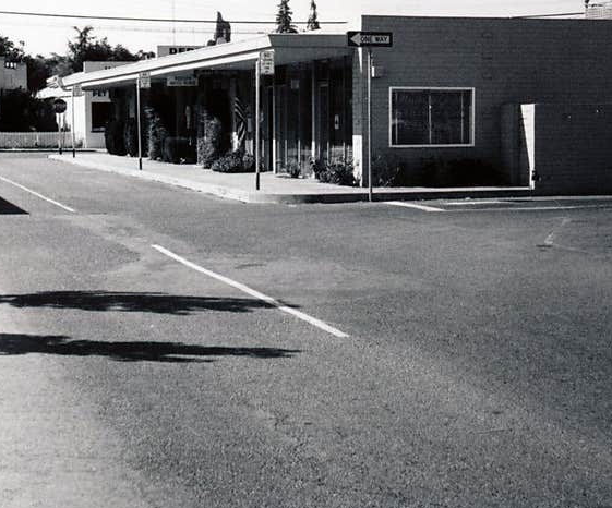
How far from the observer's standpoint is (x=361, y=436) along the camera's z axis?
22.1 feet

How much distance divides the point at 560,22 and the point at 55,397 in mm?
24735

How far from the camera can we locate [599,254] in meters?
15.6

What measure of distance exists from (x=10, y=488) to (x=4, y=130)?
6164 centimetres

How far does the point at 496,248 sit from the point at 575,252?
1.06 metres

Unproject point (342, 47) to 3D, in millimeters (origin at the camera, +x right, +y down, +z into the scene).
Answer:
(818, -4696, 29089)

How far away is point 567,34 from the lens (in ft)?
101

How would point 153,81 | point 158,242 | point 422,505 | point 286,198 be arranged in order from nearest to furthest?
1. point 422,505
2. point 158,242
3. point 286,198
4. point 153,81

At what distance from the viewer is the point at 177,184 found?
31.3m

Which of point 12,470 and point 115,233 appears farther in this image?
point 115,233

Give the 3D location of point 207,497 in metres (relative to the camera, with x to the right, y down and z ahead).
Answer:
(-0.43, 1.07, 5.65)

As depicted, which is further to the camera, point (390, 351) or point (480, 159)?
point (480, 159)

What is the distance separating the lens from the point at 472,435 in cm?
675

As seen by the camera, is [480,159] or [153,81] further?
[153,81]

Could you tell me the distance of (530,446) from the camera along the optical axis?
21.4 feet

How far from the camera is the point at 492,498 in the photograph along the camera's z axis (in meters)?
5.58

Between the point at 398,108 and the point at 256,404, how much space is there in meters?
22.0

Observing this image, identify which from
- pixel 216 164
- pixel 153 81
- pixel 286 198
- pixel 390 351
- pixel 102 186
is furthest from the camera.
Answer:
pixel 153 81

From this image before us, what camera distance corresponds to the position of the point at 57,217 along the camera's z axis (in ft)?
71.1

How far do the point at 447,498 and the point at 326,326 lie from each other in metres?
4.85

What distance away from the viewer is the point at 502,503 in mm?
5510

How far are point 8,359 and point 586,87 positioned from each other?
2395 centimetres

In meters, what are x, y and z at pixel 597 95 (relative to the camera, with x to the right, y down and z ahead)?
(7.09, -3.87, 30.95)
